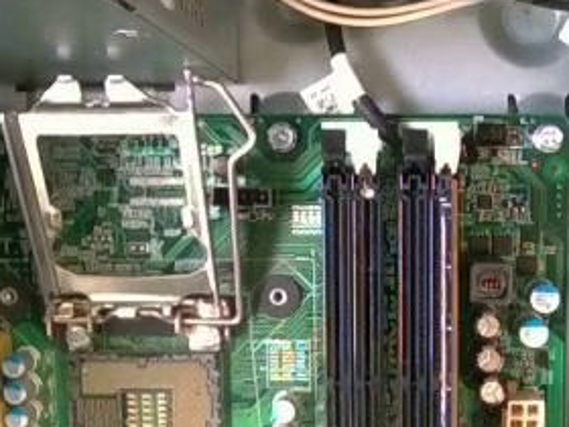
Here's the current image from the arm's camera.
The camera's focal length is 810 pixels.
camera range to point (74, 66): 0.193 m
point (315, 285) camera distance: 0.222 m
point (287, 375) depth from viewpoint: 0.224 m
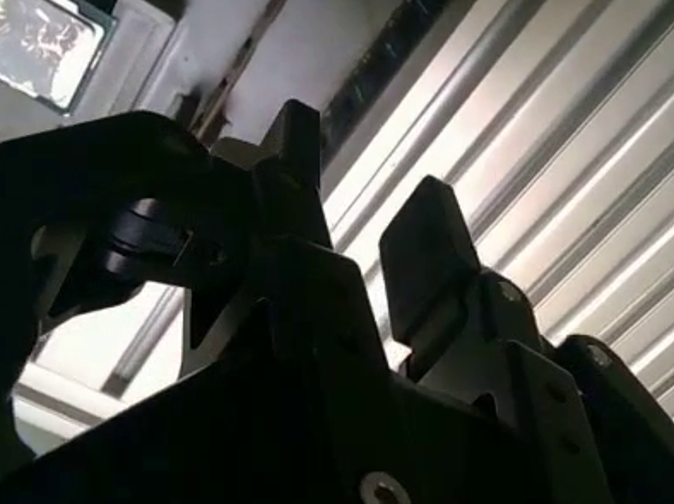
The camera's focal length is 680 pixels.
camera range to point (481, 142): 0.232 m
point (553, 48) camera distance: 0.213 m
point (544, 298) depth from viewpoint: 0.270 m
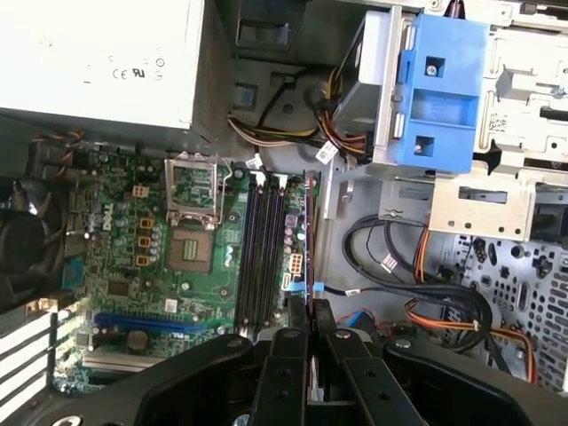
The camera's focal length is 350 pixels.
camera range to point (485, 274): 0.309 m
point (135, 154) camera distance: 0.343 m
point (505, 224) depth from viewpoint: 0.204 m
